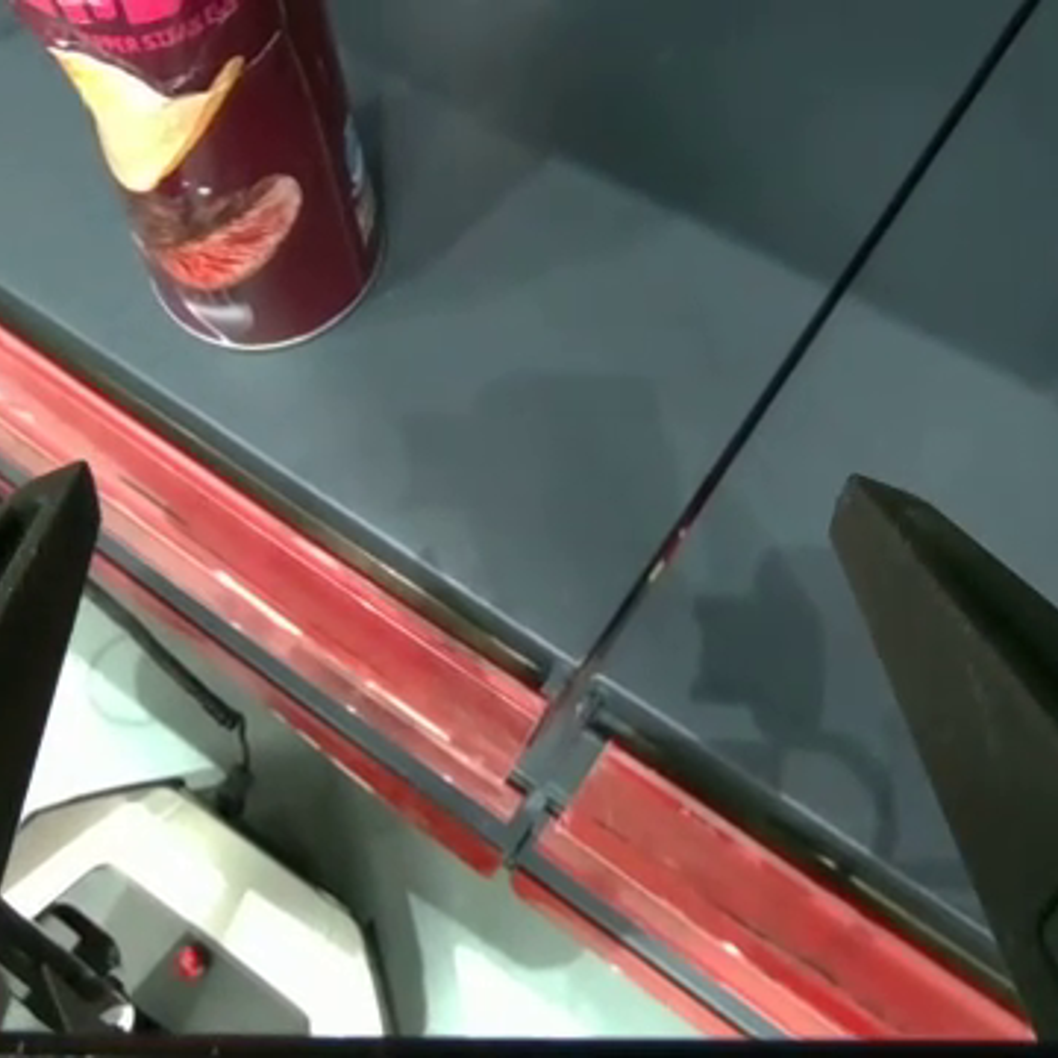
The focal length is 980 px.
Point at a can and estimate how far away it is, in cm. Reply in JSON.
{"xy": [204, 74], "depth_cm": 17.9}
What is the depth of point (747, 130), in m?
0.292
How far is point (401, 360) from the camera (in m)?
0.274
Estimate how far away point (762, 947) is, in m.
0.233
